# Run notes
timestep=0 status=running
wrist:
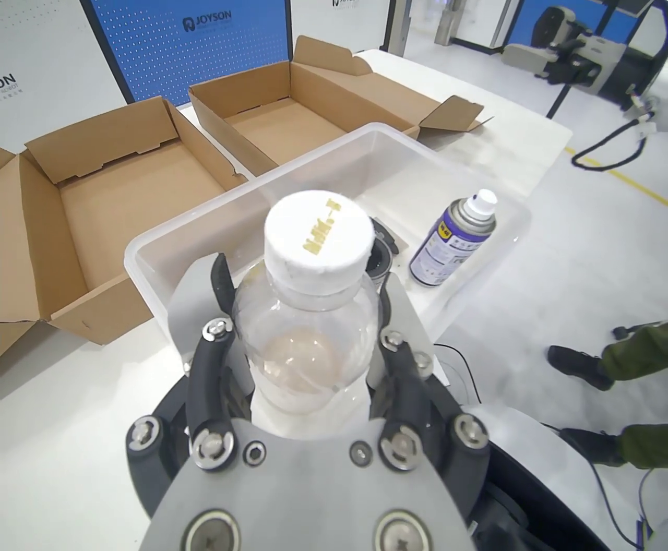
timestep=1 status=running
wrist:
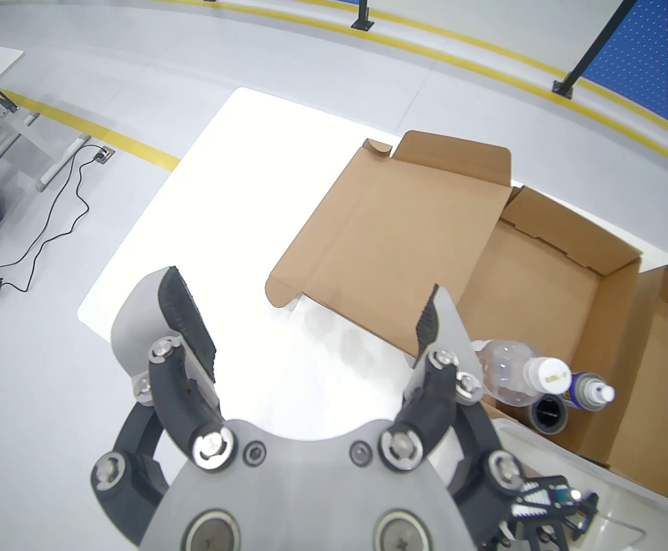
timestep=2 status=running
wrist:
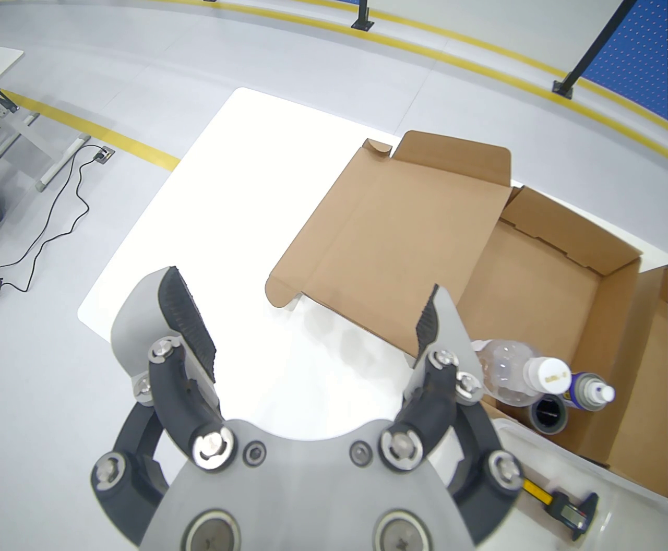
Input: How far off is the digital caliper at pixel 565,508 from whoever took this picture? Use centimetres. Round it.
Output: 29 cm
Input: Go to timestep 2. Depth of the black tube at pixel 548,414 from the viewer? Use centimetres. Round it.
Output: 29 cm
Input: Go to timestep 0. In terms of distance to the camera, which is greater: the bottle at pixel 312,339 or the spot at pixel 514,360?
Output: the spot at pixel 514,360
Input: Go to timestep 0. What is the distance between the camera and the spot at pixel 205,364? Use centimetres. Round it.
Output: 8 cm
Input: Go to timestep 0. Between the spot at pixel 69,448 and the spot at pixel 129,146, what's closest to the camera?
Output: the spot at pixel 69,448
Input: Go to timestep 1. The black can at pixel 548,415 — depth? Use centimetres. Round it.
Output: 29 cm
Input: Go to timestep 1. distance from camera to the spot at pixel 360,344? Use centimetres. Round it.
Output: 39 cm
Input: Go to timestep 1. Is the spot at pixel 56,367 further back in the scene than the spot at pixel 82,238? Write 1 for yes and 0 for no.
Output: 0
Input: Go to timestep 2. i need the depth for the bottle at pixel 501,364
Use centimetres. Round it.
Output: 24 cm
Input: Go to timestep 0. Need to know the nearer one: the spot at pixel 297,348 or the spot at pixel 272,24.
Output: the spot at pixel 297,348
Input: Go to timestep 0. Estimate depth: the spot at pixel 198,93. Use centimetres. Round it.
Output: 41 cm
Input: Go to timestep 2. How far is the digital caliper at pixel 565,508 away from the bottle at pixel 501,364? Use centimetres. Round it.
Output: 29 cm
